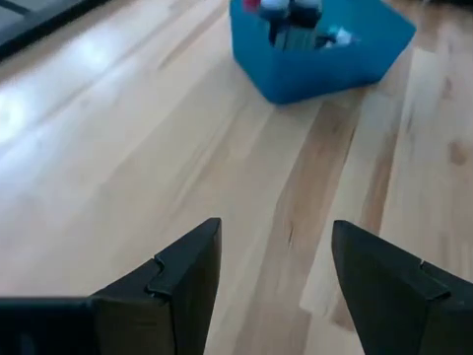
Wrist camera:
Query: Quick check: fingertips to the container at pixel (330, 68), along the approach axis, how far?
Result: 250mm.
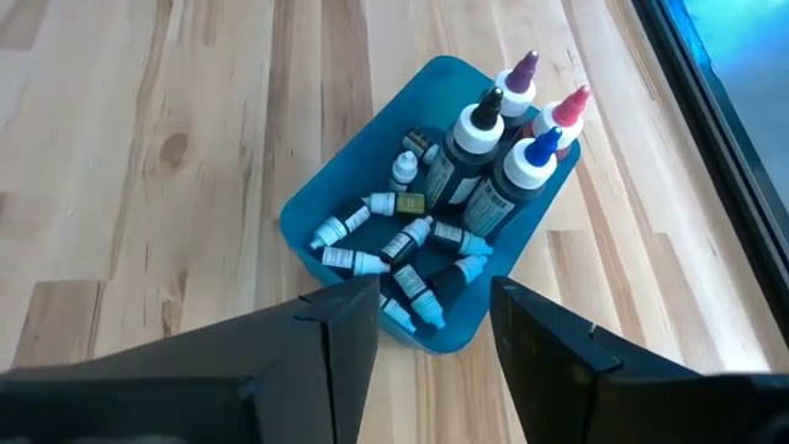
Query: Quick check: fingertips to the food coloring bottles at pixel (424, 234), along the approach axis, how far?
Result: 166mm.
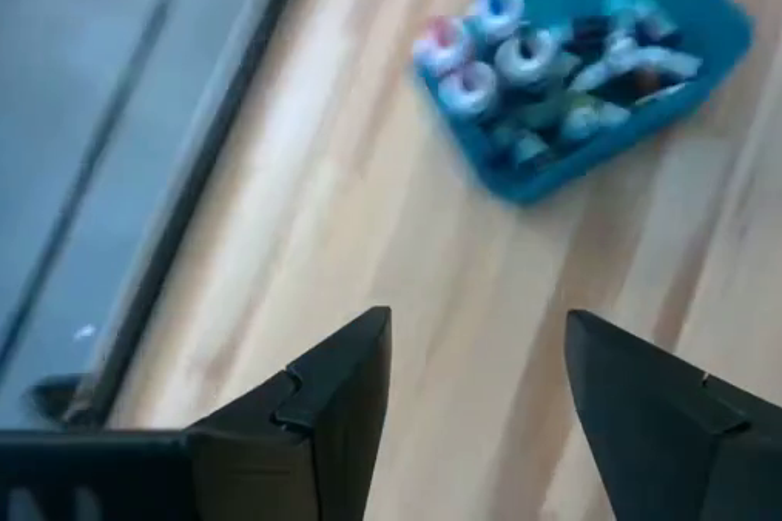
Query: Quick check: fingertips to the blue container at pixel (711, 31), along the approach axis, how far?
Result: 239mm.
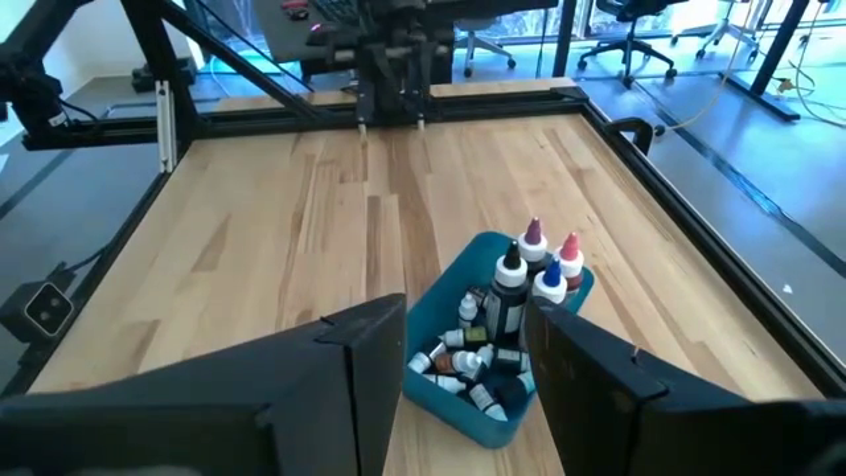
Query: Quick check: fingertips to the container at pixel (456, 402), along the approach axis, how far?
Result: 164mm.
